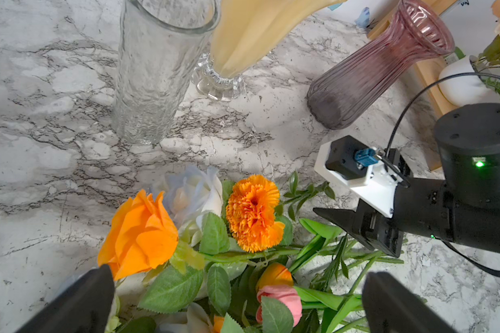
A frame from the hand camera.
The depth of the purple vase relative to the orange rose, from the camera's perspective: farther.
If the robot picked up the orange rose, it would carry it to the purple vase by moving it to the right in the frame.
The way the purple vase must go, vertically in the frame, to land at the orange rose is down.
